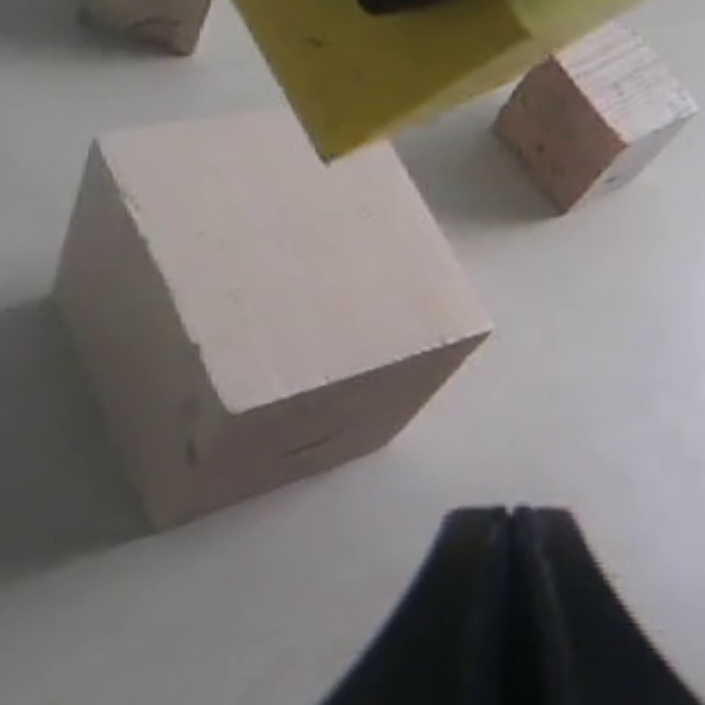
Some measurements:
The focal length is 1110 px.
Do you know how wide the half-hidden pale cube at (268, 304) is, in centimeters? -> 10.7
